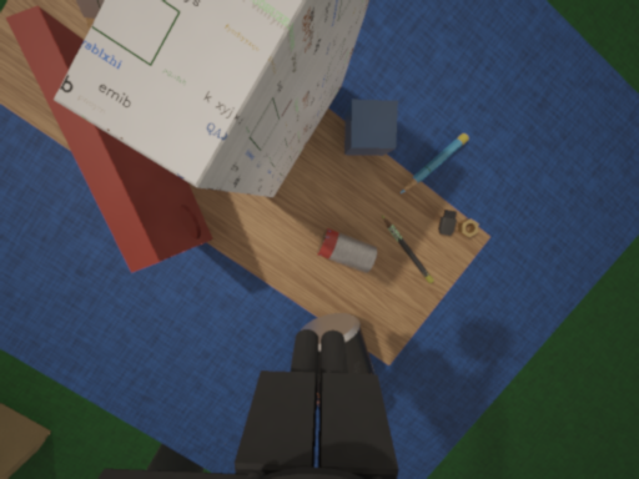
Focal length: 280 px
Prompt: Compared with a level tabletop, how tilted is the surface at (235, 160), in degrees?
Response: 90

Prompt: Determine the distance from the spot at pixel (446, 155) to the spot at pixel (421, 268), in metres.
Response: 0.14

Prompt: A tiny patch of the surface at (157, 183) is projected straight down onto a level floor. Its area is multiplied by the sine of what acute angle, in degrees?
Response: 0

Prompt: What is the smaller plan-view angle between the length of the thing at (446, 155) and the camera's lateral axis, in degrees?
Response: 41

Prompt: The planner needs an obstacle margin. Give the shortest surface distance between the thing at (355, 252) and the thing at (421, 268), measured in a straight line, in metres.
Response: 0.03

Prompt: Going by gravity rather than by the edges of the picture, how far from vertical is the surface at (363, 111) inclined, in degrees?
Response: 90

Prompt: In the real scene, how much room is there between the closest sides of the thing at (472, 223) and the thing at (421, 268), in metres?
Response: 0.06

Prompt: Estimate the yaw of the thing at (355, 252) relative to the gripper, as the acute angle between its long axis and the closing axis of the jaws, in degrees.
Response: 20

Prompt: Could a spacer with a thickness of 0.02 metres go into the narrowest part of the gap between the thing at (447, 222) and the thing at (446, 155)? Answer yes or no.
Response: Yes

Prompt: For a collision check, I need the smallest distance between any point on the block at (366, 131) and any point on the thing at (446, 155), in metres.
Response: 0.04

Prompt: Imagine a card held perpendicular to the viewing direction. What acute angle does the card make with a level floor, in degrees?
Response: 8

